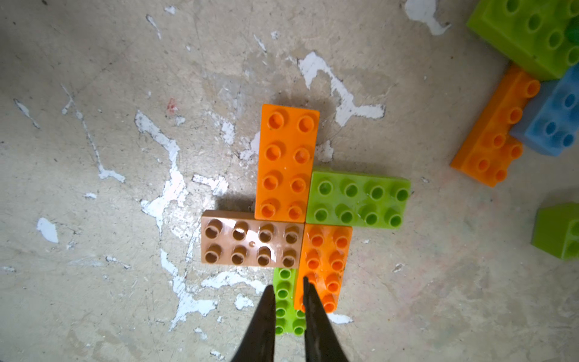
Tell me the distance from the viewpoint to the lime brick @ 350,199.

That's 12.6 cm.

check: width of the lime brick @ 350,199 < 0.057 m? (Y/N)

Y.

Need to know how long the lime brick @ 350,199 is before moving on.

around 6.3 cm

